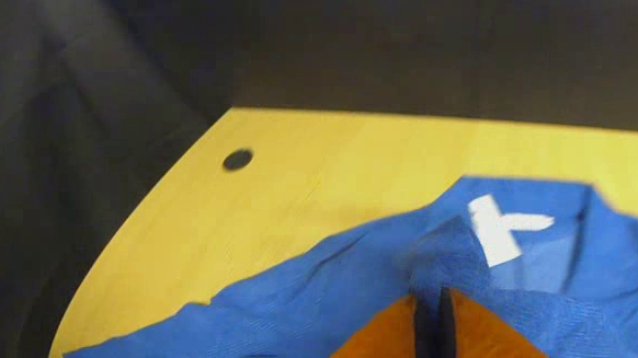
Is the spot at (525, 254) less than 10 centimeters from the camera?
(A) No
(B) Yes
(A) No
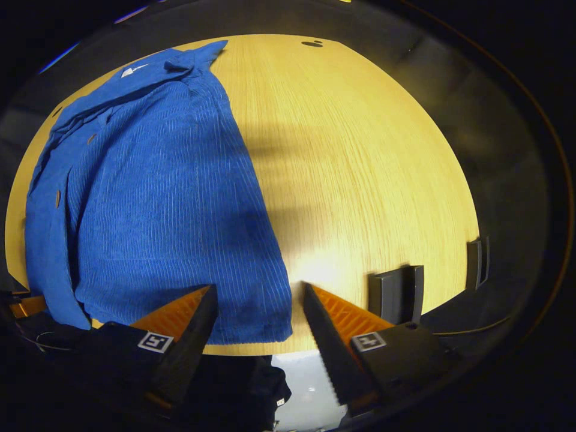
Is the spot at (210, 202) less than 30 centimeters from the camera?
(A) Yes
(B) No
(A) Yes
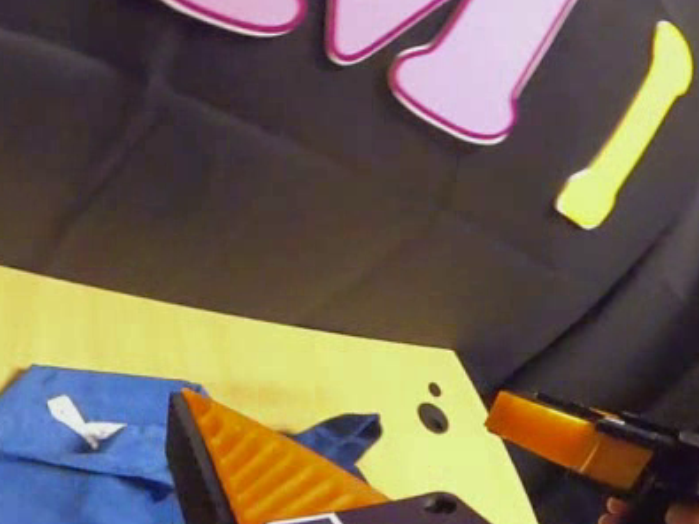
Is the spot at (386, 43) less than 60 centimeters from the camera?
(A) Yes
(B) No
(A) Yes
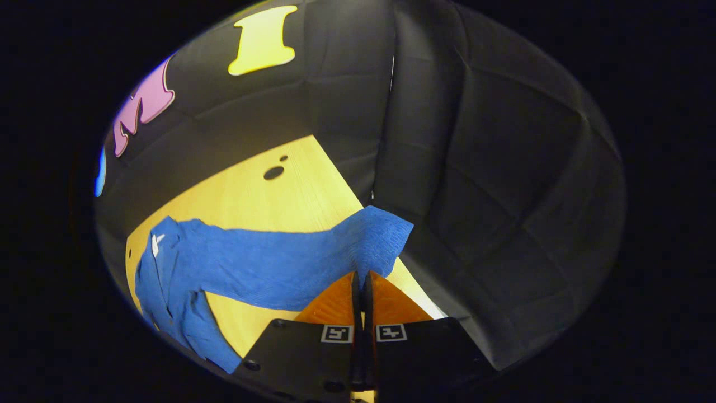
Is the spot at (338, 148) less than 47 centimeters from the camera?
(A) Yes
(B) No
(B) No
